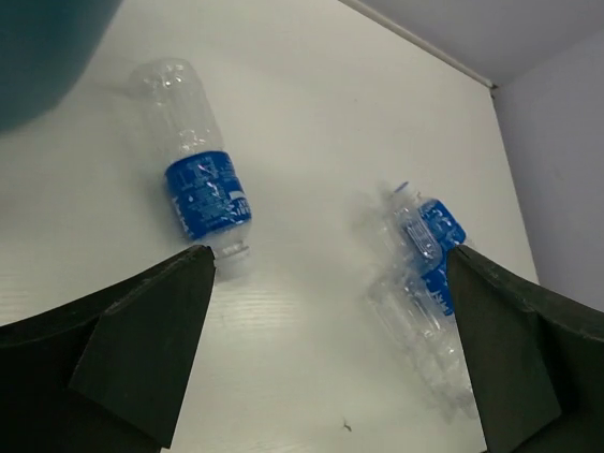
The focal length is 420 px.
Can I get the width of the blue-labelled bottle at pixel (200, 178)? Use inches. 2.3 inches
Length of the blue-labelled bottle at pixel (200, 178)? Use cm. 23.2 centimetres
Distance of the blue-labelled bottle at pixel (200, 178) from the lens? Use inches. 14.4 inches
